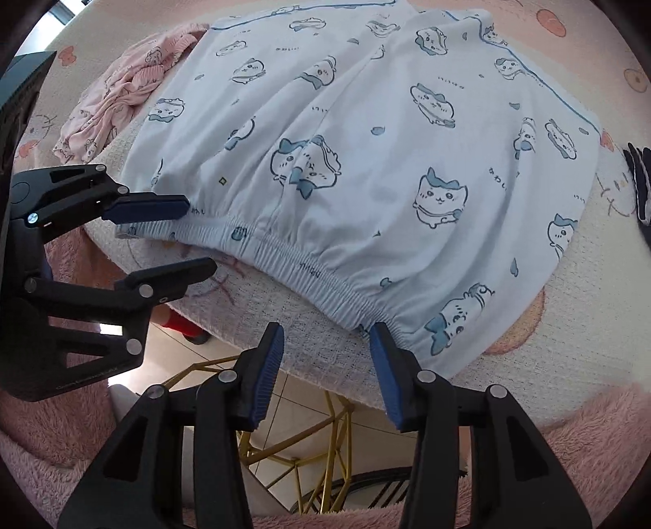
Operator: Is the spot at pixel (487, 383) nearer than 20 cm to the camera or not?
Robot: yes
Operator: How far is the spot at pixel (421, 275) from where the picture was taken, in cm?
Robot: 13.0 cm, roughly.
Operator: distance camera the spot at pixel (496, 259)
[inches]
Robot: Looks like 4.9 in.
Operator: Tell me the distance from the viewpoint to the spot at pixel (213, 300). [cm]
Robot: It's roughly 15.7 cm from the lens.
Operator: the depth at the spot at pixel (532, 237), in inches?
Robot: That's 4.7 in.
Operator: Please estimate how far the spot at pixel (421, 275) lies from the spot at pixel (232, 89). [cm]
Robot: roughly 20.3 cm
